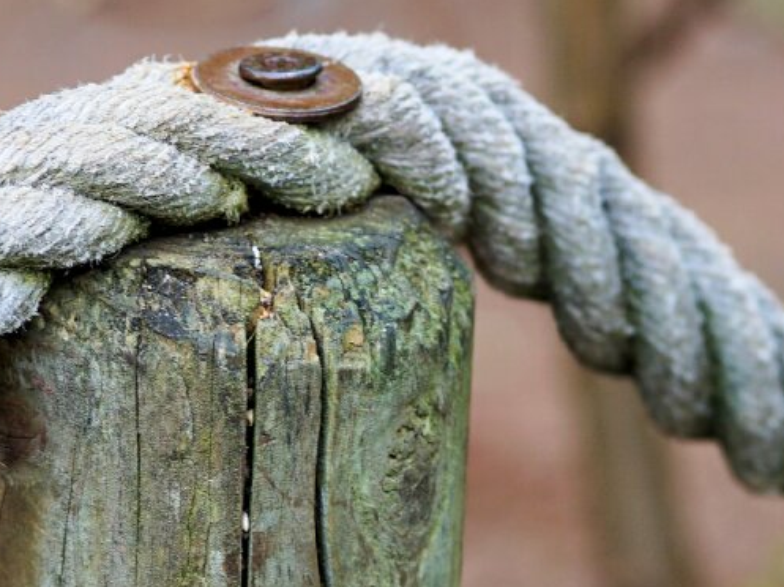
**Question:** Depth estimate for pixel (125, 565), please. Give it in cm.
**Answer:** approx. 43.4 centimeters

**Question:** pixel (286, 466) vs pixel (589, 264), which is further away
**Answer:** pixel (589, 264)

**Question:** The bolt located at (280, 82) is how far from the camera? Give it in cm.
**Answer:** approx. 46.5 centimeters

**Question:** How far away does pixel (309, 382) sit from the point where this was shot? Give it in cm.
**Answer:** approx. 43.2 centimeters

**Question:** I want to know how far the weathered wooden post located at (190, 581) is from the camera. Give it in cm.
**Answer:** approx. 43.4 centimeters

